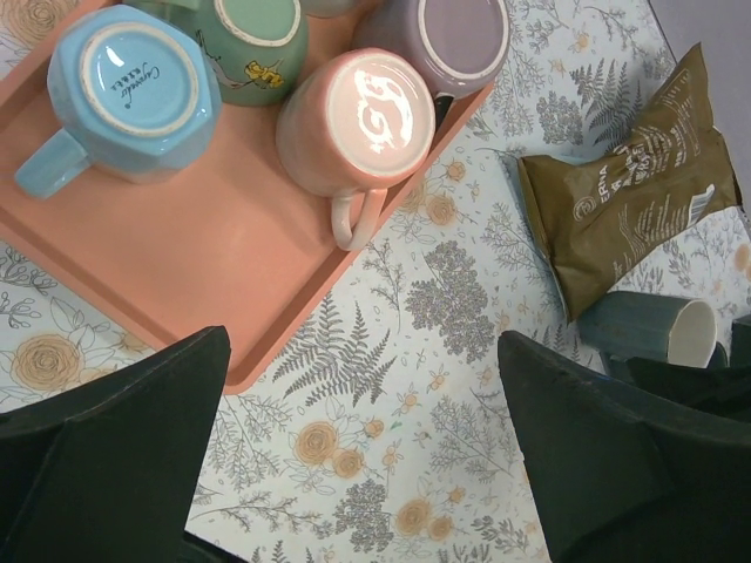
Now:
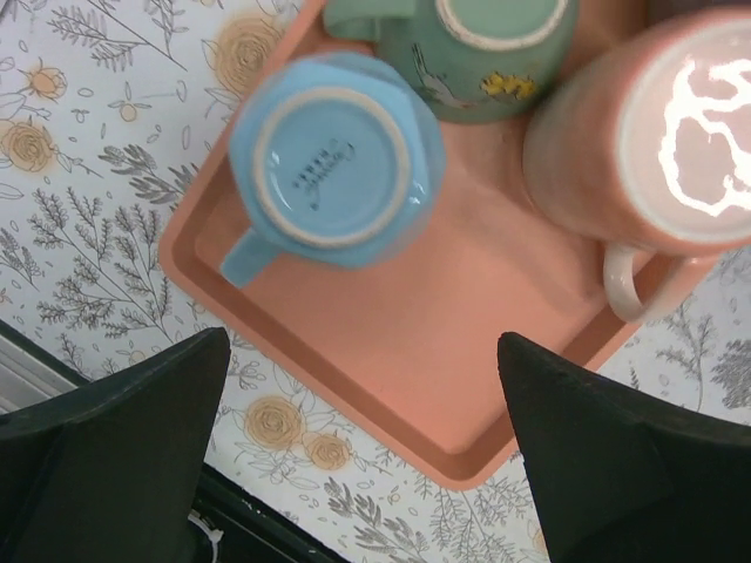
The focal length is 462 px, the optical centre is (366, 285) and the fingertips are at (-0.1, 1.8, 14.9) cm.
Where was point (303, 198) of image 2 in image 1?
[119, 99]
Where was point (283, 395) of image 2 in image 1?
[60, 333]
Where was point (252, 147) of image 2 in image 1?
[82, 52]
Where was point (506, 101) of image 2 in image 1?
[262, 87]
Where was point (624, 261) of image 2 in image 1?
[344, 210]
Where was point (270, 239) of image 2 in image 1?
[90, 126]
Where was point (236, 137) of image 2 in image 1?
[66, 43]
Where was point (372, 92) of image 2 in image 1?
[175, 36]
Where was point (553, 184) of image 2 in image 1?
[294, 147]
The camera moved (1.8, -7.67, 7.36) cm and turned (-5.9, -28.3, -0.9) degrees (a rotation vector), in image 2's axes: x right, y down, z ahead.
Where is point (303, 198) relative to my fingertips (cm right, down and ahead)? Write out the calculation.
In image 1: (119, 99)
Lens distortion: small
Without the rotation = (119, 99) rotated by (5.9, 28.3, 0.9) degrees = (366, 65)
Parallax in y = 65 - 198 = -133 px
Pixels from centre = 65 - 285 = -220 px
Depth = (focal length * move down - pixels from centre * move ahead) / parallax = (462 * (-7.67) - (-220) * 7.36) / (-133) = (-3543.54 - (-1619.2)) / (-133) = -1924.34 / (-133) = 14.5 cm
Right of the camera = (x - centre x) * depth / focal length = (303 - 366) * 14.5 / 462 = -2.0 cm
Down from the camera = (y - centre y) * depth / focal length = (198 - 285) * 14.5 / 462 = -2.7 cm
Offset = (right, down, depth) - fingertips = (-2.0, -2.7, 14.5) - (-0.1, 1.8, 14.9) = (-1.9, -4.5, -0.4) cm
Between the fingers? no
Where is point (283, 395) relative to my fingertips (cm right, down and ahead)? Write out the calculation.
In image 1: (60, 333)
Lens distortion: small
Without the rotation = (60, 333) rotated by (5.9, 28.3, 0.9) degrees = (324, 278)
Parallax in y = 278 - 395 = -117 px
Pixels from centre = 278 - 285 = -7 px
Depth = (focal length * move down - pixels from centre * move ahead) / parallax = (462 * (-7.67) - (-7) * 7.36) / (-117) = (-3543.54 - (-51.52)) / (-117) = -3492.02 / (-117) = 29.8 cm
Right of the camera = (x - centre x) * depth / focal length = (283 - 366) * 29.8 / 462 = -5.4 cm
Down from the camera = (y - centre y) * depth / focal length = (395 - 285) * 29.8 / 462 = 7.1 cm
Offset = (right, down, depth) - fingertips = (-5.4, 7.1, 29.8) - (-0.1, 1.8, 14.9) = (-5.3, 5.3, 14.9) cm
Between the fingers? no
